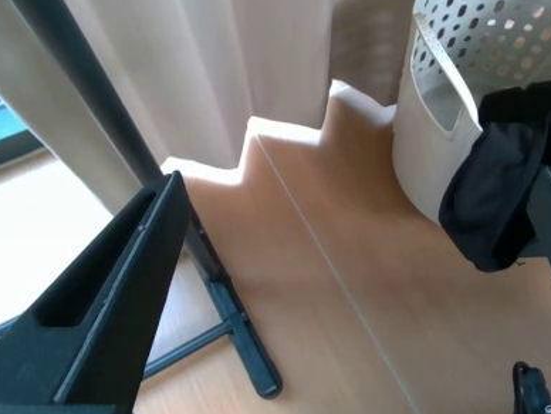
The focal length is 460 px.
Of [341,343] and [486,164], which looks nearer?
[486,164]

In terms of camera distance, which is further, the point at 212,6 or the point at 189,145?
the point at 189,145

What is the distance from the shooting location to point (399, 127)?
0.725 metres

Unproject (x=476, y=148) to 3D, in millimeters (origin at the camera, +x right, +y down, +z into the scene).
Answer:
(218, -63, 481)

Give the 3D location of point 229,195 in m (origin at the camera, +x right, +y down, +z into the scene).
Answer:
(-0.080, -0.021, 0.856)

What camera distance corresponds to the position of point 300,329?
749mm

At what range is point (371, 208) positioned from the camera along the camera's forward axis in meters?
0.829

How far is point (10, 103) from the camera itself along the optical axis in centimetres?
50.4

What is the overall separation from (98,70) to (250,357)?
504 millimetres

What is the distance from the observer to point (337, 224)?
32.31 inches

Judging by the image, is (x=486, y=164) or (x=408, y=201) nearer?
(x=486, y=164)

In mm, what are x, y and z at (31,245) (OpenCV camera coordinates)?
(-401, 64, 818)

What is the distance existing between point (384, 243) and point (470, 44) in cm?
38.6

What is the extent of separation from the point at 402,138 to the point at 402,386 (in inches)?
15.31

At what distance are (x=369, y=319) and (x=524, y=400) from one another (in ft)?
0.946

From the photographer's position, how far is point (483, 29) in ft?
2.503

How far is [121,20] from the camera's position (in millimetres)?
532

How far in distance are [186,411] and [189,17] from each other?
546mm

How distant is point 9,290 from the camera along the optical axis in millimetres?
790

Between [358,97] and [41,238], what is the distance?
2.071ft

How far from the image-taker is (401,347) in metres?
0.727
